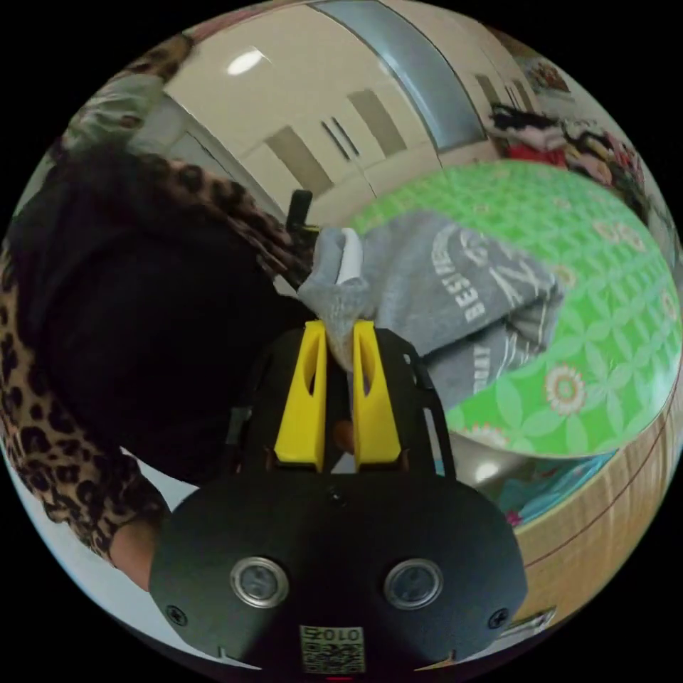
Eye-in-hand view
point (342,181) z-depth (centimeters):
85.6
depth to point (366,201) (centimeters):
96.1
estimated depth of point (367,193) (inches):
36.4
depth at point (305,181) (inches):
32.7
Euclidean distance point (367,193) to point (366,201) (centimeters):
4.8
